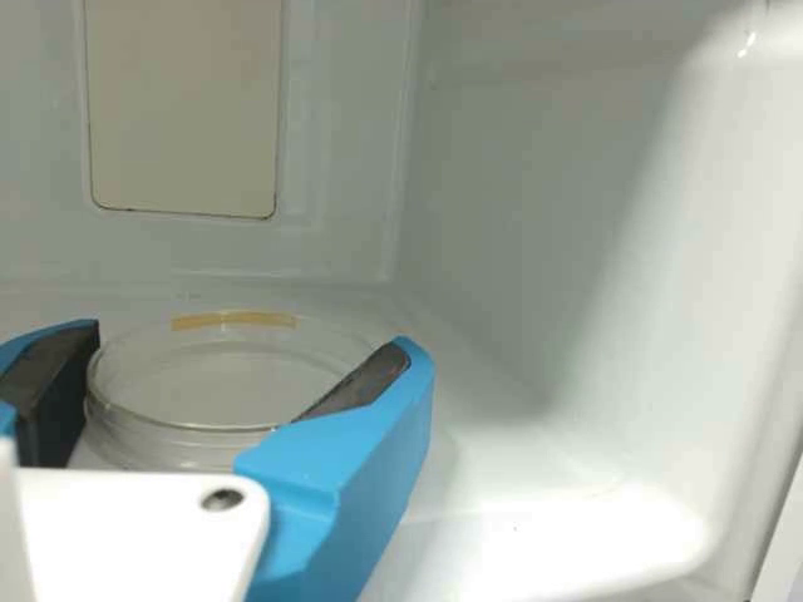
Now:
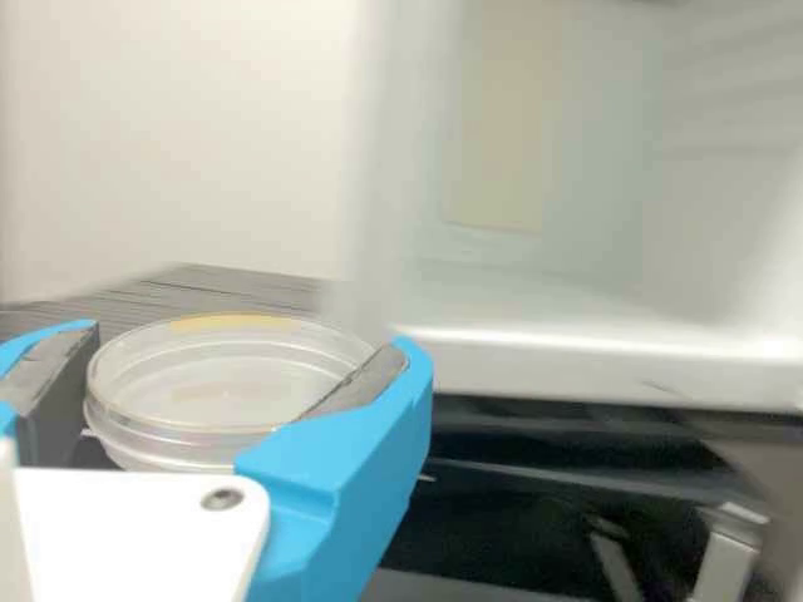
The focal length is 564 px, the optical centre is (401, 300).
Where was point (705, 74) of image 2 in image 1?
out of view
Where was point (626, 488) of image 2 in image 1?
out of view
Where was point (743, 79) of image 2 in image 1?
out of view
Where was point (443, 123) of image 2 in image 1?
out of view
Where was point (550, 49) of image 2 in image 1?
out of view
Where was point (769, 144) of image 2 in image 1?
out of view
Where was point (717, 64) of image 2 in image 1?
out of view
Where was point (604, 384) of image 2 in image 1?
out of view
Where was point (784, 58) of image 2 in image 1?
out of view
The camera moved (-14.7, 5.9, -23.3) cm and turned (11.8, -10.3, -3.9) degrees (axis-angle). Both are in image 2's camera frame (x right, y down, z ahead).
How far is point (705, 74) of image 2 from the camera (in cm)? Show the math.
Same point in image 1: out of view, so can't triangulate
Estimated depth ≈ 46.6 cm
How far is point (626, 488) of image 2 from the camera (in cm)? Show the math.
Same point in image 1: out of view, so can't triangulate
Estimated depth ≈ 33.6 cm
